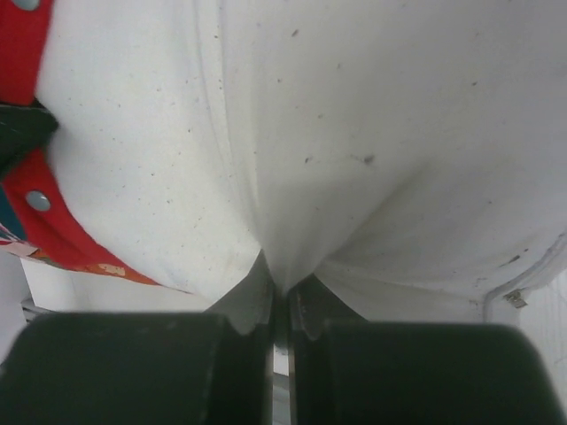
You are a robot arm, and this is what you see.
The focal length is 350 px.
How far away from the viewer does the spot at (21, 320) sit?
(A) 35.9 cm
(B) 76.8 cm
B
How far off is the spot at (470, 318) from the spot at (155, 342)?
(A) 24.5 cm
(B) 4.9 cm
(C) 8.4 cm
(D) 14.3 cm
A
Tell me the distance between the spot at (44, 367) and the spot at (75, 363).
0.3 cm
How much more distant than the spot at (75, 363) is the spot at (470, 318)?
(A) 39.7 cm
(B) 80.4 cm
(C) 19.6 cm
C
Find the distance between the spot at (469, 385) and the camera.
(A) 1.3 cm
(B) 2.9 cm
B
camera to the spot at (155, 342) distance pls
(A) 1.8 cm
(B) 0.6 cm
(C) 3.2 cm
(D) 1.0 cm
C
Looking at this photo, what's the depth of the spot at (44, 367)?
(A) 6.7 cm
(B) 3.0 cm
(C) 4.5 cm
B
